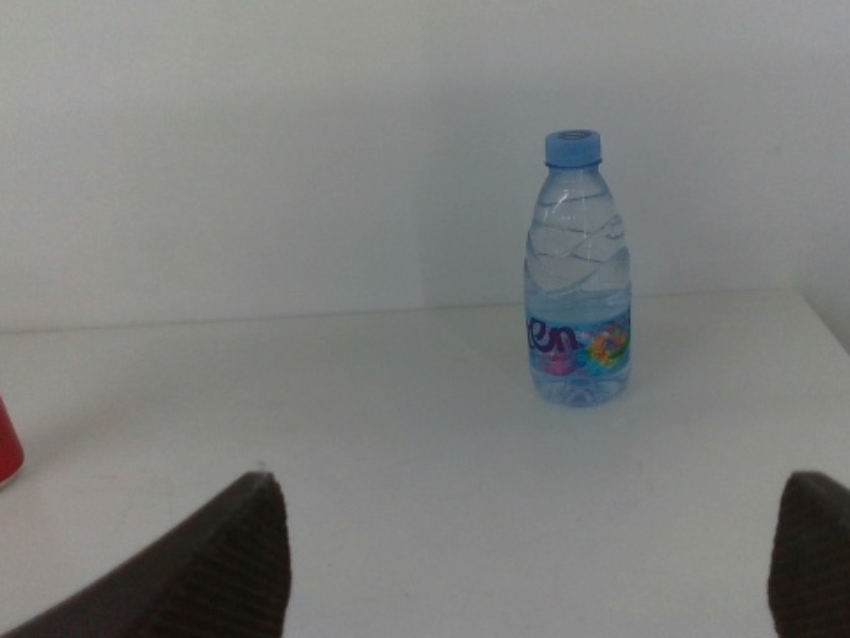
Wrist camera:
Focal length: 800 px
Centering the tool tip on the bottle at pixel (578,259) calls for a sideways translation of 44mm to the right.
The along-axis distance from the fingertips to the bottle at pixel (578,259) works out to 346mm.
